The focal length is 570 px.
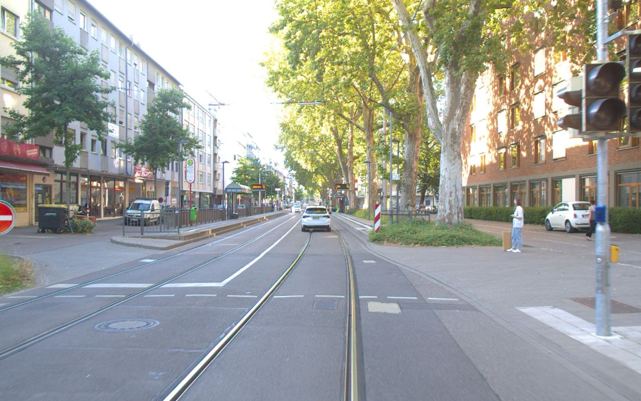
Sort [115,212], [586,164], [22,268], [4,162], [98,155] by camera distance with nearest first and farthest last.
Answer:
[22,268], [4,162], [586,164], [98,155], [115,212]

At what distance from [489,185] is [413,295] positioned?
151ft

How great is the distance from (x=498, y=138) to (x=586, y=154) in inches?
644

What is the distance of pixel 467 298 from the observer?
9844 mm

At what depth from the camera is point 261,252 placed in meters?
18.5

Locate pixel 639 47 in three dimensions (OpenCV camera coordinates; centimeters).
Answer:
(364, -166, 654)

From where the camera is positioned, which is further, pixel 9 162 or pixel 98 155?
pixel 98 155

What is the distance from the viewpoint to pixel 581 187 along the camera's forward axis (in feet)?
116

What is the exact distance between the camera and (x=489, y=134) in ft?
174

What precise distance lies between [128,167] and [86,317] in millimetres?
45112

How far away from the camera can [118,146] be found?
42959mm

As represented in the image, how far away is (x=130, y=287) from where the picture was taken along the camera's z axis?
10.8 metres

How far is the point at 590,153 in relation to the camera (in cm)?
3387

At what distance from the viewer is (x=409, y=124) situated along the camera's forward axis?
1206 inches

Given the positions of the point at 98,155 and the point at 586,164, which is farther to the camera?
the point at 98,155

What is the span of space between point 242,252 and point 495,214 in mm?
31530

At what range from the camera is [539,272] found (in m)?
13.0

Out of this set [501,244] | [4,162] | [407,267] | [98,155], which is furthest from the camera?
[98,155]

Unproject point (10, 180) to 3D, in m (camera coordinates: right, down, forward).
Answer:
(-16.89, -1.03, 31.29)

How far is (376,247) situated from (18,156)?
21.6 meters

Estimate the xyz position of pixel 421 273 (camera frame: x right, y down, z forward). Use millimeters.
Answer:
(2357, 1610, 13310)

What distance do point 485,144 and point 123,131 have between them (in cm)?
3295

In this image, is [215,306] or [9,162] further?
[9,162]
